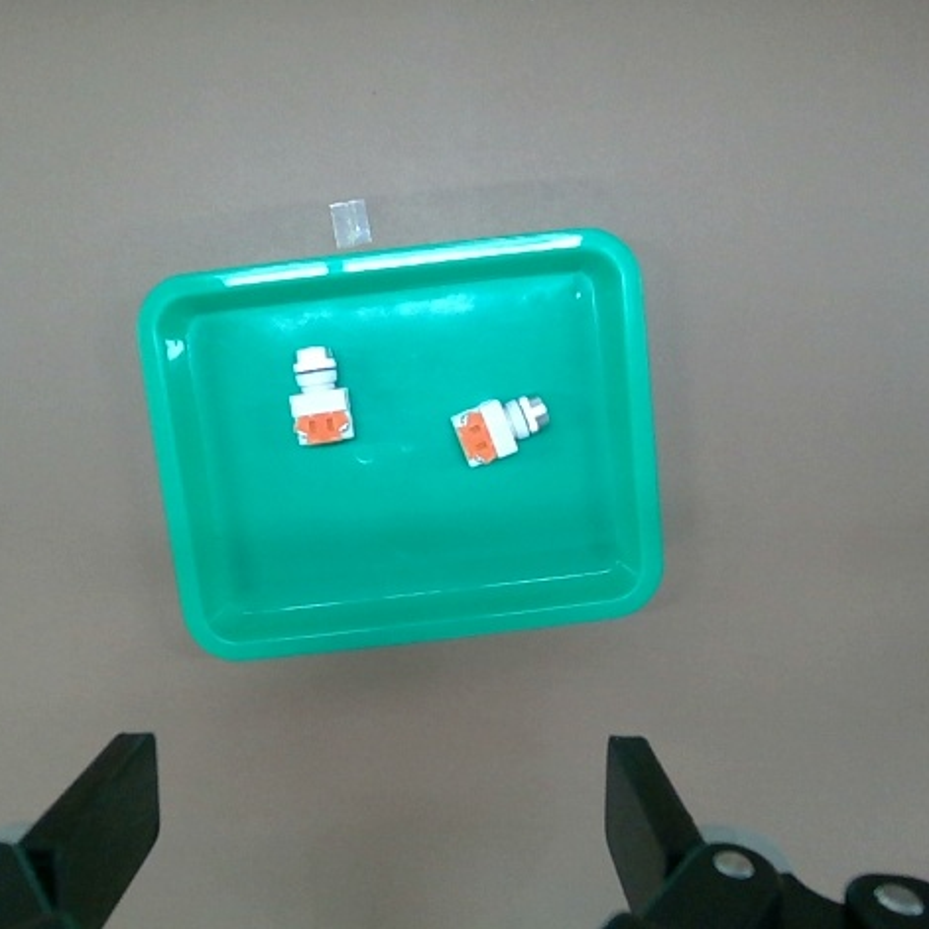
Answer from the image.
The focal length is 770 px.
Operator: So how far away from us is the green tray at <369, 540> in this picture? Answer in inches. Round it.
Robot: 22 inches
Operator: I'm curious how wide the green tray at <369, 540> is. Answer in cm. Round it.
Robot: 33 centimetres
